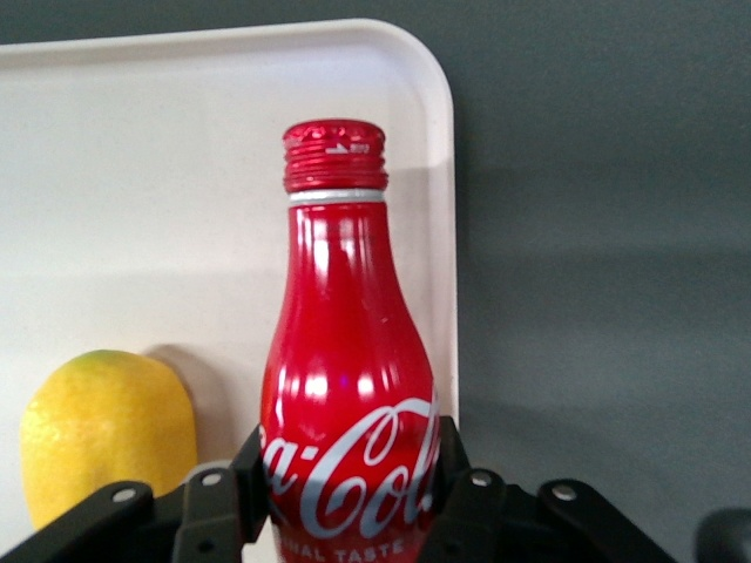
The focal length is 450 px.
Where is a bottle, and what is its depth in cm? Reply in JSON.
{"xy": [347, 398], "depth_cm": 10.5}
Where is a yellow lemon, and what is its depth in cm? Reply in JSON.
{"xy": [110, 419], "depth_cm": 14.8}
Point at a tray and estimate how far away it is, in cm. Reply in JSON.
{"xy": [144, 216], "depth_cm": 18.7}
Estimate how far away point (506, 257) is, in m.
0.18
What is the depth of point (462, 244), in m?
0.18
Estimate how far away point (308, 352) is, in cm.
10.9
